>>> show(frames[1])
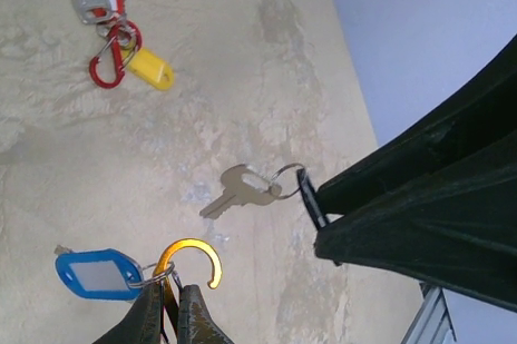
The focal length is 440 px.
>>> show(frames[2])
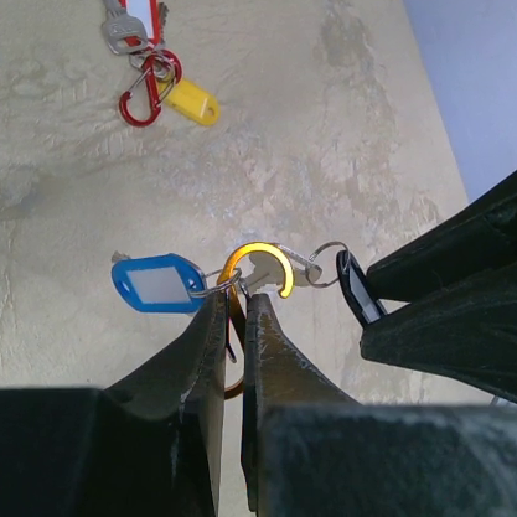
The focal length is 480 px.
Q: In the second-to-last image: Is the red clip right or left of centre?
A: left
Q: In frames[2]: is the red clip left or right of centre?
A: left
